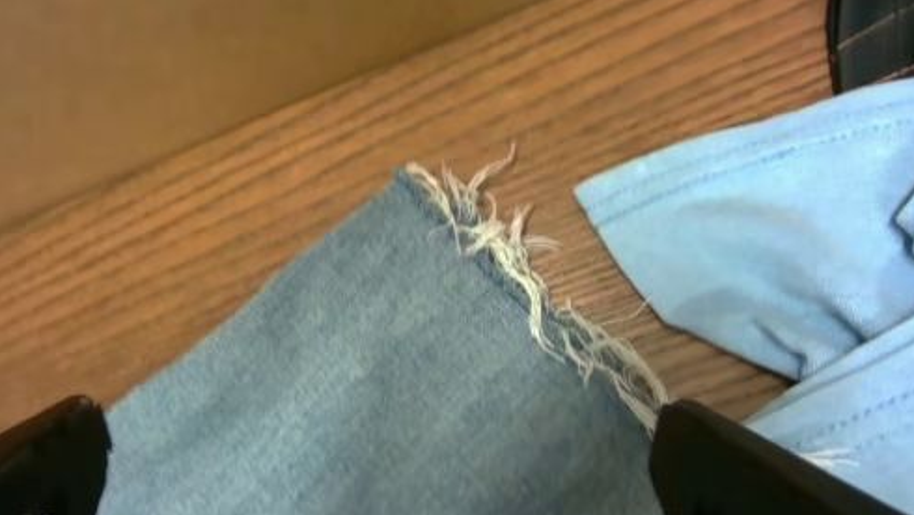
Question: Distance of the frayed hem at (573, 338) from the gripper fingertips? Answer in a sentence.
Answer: That's about 4.3 inches.

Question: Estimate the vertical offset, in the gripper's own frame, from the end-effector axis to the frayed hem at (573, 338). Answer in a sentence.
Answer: Go 1.7 inches down.

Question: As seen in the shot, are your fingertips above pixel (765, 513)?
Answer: Yes.

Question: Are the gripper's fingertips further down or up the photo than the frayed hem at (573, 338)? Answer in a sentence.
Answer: In the photo, the gripper's fingertips appear further down.

